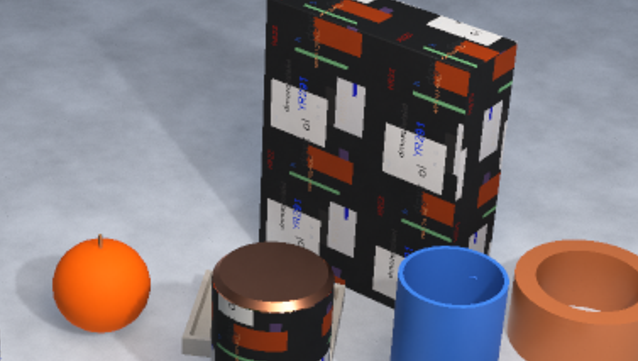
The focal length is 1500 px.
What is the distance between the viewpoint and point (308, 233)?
1.091 meters

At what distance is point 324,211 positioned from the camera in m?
1.073

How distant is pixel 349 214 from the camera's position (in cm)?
105.9

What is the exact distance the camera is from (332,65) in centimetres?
101.6

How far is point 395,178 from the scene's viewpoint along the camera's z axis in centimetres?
102.0

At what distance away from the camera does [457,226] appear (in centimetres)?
101.2

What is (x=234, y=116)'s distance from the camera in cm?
131.2

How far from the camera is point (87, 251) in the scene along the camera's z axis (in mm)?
1007
